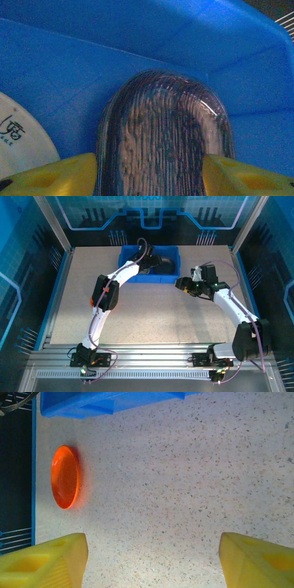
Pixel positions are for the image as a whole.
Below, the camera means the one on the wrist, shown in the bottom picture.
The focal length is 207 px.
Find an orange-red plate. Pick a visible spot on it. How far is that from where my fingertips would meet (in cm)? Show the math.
Where the fingertips would meet: pixel (152, 543), depth ≈ 9.3 cm
Orange-red plate: pixel (65, 475), depth ≈ 50.8 cm
Ahead = object depth - fingertip depth = 50.8 - 9.3 = 41.5 cm
Right of the fingertips ≈ -21.1 cm
Down from the fingertips ≈ -1.2 cm
Distance = √(ahead² + right² + down²) = √(41.5² + (-21.1)² + (-1.2)²) = 46.6 cm
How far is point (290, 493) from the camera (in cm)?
18.6
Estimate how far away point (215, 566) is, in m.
0.237
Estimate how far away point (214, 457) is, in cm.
23.8
